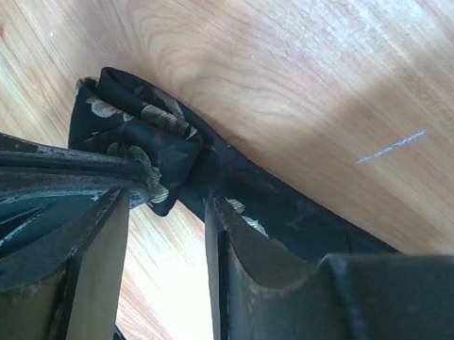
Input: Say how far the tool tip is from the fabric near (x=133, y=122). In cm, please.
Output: about 3.2 centimetres
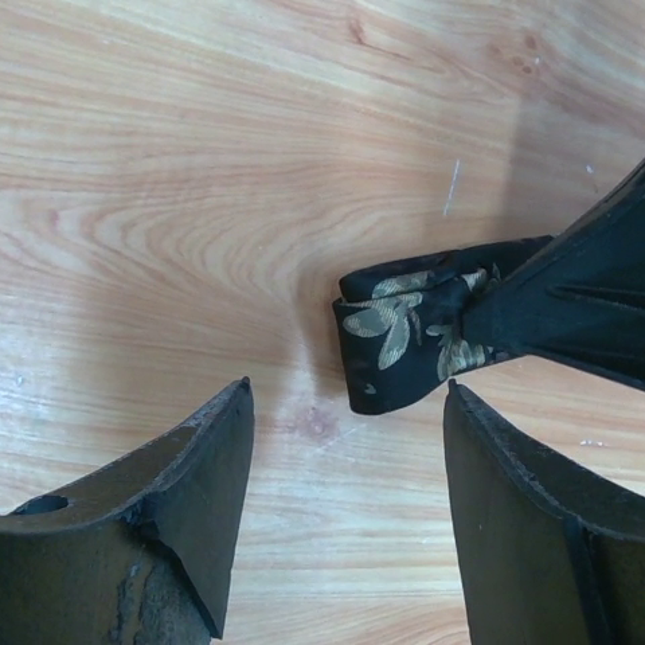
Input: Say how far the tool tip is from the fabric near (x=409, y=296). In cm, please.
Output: about 4.8 centimetres
